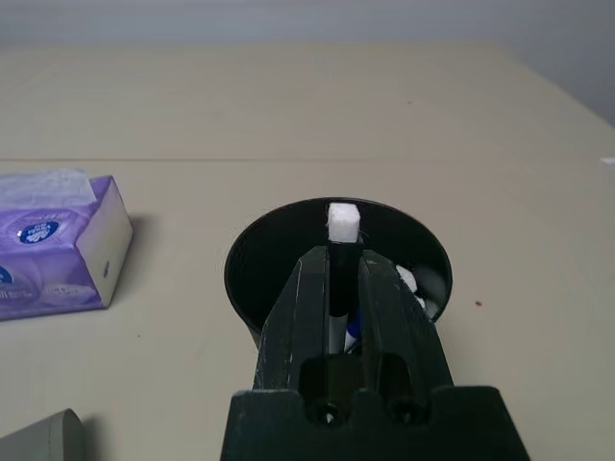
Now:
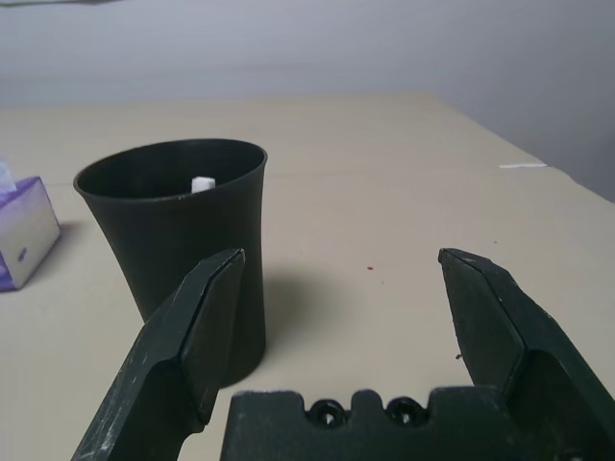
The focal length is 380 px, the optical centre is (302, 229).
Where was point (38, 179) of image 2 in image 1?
[111, 178]
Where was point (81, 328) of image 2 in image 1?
[183, 368]
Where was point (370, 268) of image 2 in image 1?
[478, 303]
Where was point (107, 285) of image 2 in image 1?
[198, 309]
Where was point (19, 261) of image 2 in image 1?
[105, 277]
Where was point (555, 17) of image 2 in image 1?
out of view
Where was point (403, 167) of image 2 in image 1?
[489, 157]
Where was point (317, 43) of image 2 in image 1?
out of view
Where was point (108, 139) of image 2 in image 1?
[154, 98]
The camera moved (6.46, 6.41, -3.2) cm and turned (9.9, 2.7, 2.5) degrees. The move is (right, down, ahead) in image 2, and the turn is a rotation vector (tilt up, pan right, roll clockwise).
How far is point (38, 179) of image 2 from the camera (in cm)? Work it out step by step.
In image 1: (111, 178)
Lens distortion: small
Without the rotation = (111, 178) rotated by (-9.9, -2.7, -2.5) degrees = (89, 252)
Parallax in y = 252 - 179 = 73 px
Pixels from centre = 252 - 229 = 23 px
Depth = (focal length · move down - pixels from centre · move ahead) / parallax = (380 · 6.41 - 23 · (-3.2)) / 73 = (2435.8 - (-73.6)) / 73 = 2509.4 / 73 = 34.4 cm
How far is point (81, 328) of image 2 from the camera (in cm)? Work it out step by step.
In image 1: (183, 368)
Lens distortion: small
Without the rotation = (183, 368) rotated by (-9.9, -2.7, -2.5) degrees = (160, 458)
Parallax in y = 458 - 328 = 130 px
Pixels from centre = 458 - 229 = 229 px
Depth = (focal length · move down - pixels from centre · move ahead) / parallax = (380 · 6.41 - 229 · (-3.2)) / 130 = (2435.8 - (-732.8)) / 130 = 3168.6 / 130 = 24.4 cm
